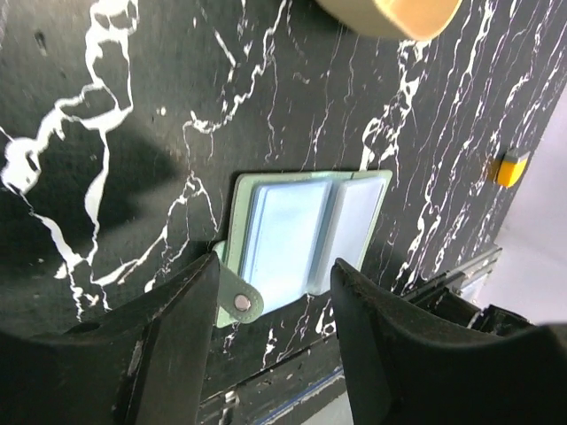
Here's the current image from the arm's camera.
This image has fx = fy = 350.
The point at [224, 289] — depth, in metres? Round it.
0.18 m
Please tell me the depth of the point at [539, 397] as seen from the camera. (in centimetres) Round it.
3 cm
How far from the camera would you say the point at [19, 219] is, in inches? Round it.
5 in
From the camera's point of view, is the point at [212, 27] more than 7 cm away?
yes
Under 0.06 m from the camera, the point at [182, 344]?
no
